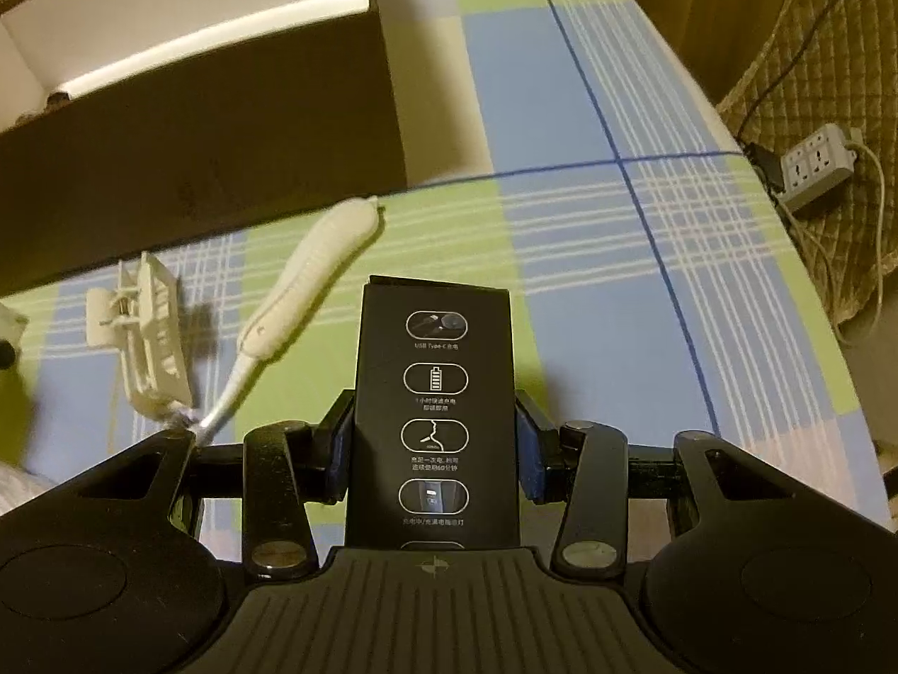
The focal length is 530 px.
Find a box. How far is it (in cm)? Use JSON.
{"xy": [216, 54], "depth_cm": 19.7}
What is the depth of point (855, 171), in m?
0.536
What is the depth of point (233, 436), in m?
0.234
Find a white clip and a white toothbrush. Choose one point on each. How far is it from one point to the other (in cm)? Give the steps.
White clip: pixel (134, 317), depth ~ 22.4 cm
White toothbrush: pixel (350, 224), depth ~ 27.8 cm
Offset in the image plane ~ 10.9 cm
Depth offset = 27.8 - 22.4 = 5.4 cm
Total distance = sqrt(offset in the image plane**2 + depth offset**2) = sqrt(10.9**2 + 5.4**2) = 12.2 cm
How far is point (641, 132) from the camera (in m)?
0.310
